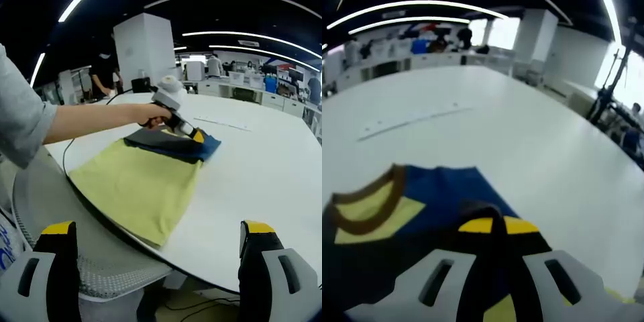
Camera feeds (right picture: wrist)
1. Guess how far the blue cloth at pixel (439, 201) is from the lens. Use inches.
6.4 in
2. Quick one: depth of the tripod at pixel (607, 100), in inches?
18.4 in
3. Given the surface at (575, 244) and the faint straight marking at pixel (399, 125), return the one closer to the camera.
the surface at (575, 244)
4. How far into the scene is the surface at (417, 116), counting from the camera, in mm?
291 mm
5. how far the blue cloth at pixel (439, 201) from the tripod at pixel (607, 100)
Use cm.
82.0 cm
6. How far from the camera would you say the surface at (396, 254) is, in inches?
4.2 in
